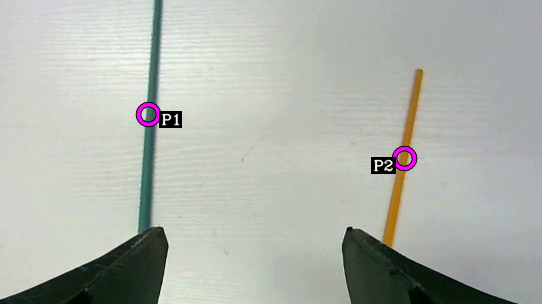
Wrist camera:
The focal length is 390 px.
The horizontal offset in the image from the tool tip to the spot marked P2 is 10.0 centimeters right.
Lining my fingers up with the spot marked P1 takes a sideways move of 7.4 centimeters left.
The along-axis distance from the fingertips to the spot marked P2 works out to 10.0 centimeters.
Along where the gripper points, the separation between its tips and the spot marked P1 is 13.6 centimeters.
